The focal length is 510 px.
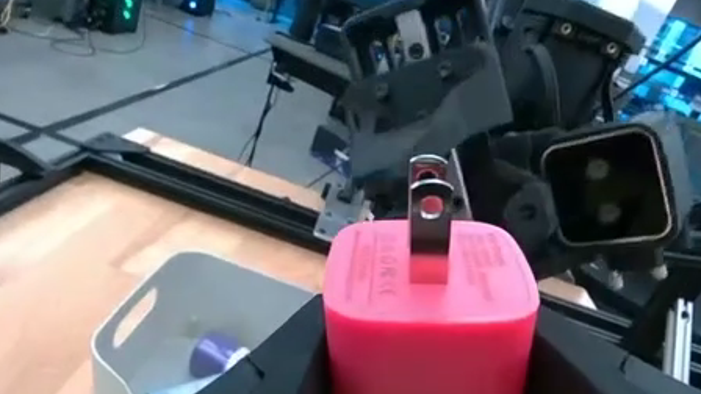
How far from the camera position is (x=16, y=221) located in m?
0.481

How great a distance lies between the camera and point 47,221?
1.627 feet

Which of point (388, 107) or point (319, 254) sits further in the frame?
point (319, 254)

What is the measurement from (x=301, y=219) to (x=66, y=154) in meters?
0.280

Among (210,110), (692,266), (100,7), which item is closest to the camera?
(692,266)

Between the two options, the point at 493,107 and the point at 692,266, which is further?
the point at 692,266

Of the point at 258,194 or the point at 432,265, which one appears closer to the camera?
the point at 432,265

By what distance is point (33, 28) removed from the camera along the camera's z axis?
12.349 ft

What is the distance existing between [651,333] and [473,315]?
66.0cm

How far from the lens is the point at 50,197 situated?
1.747ft

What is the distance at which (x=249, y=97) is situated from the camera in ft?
13.185

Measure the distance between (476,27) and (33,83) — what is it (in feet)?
10.960

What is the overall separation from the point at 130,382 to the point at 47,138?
2450mm

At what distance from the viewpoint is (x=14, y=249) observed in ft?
1.467

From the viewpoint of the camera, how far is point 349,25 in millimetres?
200

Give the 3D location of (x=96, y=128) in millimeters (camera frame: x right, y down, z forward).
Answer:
(-1302, -347, 2652)

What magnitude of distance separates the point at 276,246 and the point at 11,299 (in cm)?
26.8

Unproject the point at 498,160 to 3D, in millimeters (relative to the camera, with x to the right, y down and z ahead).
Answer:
(59, -15, 202)

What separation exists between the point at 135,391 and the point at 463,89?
1.022 ft

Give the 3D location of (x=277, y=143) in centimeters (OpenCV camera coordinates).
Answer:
(-44.0, -32.6, 313.5)

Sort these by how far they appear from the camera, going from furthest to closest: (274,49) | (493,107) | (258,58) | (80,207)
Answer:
(258,58), (274,49), (80,207), (493,107)

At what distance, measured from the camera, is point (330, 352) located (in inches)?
3.19

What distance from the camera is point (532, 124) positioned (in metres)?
0.252
